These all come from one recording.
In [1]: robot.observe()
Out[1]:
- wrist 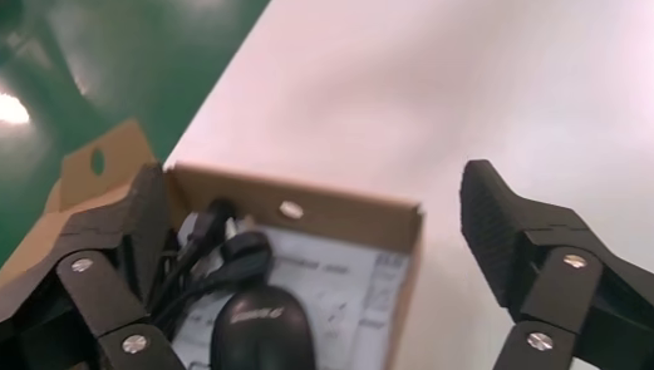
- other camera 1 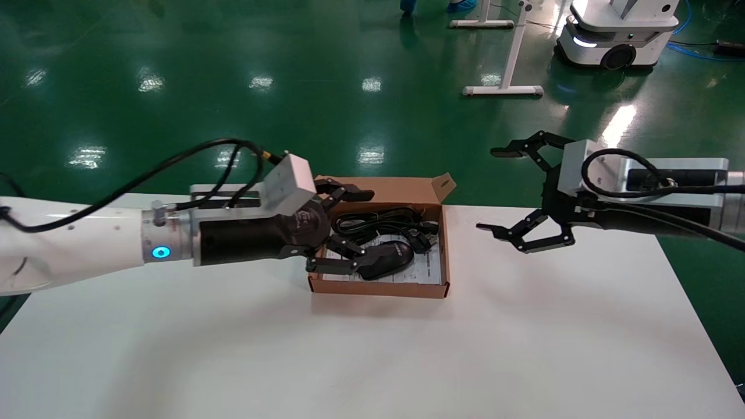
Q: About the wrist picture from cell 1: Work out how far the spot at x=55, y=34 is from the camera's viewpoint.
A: 2.045 metres
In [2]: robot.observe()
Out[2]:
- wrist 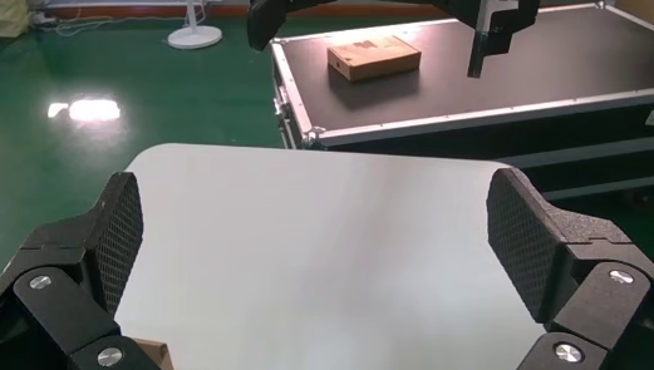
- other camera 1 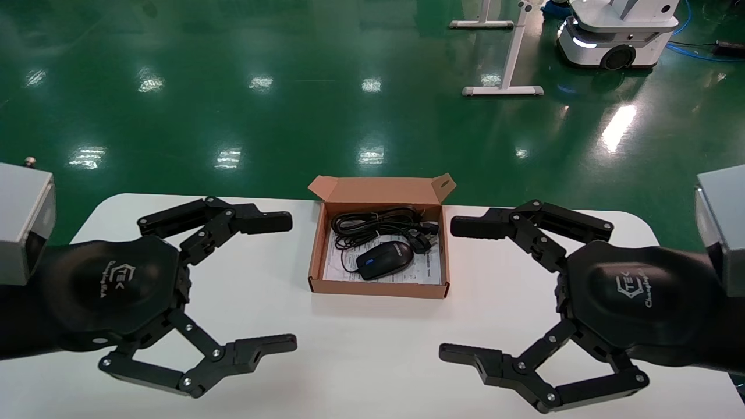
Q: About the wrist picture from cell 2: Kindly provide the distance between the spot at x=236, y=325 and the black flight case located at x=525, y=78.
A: 1.381 metres
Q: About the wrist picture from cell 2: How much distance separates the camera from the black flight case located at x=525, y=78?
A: 1.677 metres
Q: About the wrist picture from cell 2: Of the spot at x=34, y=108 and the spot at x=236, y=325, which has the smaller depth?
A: the spot at x=236, y=325
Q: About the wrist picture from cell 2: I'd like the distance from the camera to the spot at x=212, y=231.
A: 0.696 metres
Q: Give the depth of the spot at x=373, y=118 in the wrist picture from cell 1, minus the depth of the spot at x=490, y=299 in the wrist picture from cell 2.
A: -0.154 metres
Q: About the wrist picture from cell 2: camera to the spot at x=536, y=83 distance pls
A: 1.655 metres
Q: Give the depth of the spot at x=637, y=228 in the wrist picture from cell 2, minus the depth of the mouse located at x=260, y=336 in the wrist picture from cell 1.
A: 1.604 metres
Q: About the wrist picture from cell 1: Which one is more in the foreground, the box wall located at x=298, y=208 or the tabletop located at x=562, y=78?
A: the box wall
